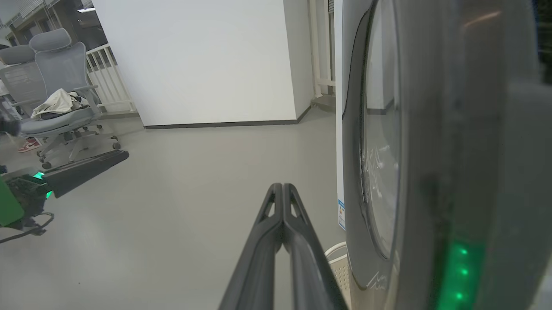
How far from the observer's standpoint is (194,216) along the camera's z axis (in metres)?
0.839

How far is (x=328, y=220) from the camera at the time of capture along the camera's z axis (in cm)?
74.0

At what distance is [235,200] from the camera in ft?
2.920

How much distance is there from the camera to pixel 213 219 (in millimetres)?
801

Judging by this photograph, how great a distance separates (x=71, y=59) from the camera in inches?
67.26

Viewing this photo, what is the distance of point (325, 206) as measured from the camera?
79.2 centimetres

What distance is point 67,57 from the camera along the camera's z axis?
1710 mm

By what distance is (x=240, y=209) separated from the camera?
841mm
